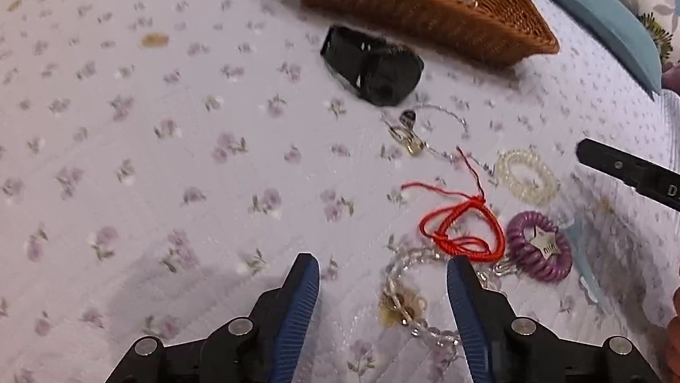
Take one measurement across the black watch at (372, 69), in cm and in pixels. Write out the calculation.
Real size ≈ 7.3 cm
Endpoints: (320, 50), (416, 85)
Size in pixels = sqrt((416 - 320)^2 + (85 - 50)^2) = 102 px
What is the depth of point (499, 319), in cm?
8.1
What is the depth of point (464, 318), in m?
0.09
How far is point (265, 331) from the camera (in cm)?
7.4
